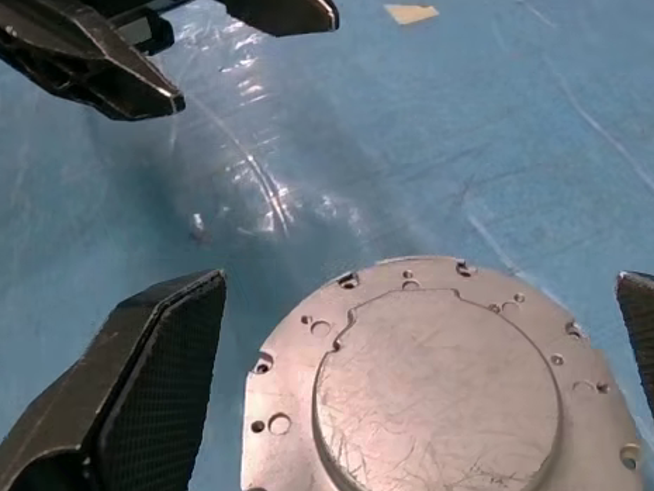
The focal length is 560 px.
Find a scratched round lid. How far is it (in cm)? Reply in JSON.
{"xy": [439, 425], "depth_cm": 11.0}
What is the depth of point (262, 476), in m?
0.114
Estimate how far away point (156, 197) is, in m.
0.266
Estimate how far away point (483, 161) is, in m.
0.247
